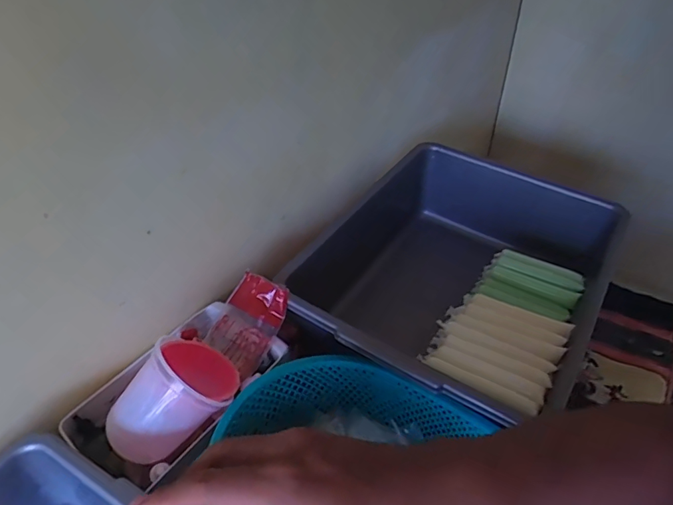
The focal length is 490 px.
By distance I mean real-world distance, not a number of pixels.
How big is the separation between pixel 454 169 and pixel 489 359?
337mm

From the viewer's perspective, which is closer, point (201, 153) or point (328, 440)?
point (328, 440)

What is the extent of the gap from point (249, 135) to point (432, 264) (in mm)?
298

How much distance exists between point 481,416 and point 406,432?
0.266ft

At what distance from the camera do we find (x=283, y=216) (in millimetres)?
597

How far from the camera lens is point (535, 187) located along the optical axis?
2.184 ft

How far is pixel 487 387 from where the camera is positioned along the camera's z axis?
441 millimetres

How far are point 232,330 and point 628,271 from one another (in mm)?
767

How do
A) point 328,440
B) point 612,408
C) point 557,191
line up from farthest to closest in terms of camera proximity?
point 557,191 > point 612,408 > point 328,440

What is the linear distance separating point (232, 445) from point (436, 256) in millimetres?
454

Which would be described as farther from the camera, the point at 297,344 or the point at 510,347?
the point at 297,344

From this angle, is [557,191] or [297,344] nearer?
[297,344]

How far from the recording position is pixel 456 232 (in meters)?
0.75

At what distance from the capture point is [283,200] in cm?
59.3

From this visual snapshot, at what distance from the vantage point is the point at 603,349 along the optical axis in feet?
1.97

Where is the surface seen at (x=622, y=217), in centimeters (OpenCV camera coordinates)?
(37.8, -4.6, 64.3)

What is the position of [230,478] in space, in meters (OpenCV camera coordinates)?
(-0.056, 0.119, 0.255)

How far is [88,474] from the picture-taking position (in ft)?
1.21

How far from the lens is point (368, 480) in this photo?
0.25m

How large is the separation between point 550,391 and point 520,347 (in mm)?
49

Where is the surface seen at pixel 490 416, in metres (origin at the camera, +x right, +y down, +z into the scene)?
(0.134, 0.143, 0.422)

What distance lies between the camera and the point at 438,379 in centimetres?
43.4

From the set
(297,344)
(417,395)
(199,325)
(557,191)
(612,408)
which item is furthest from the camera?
(557,191)
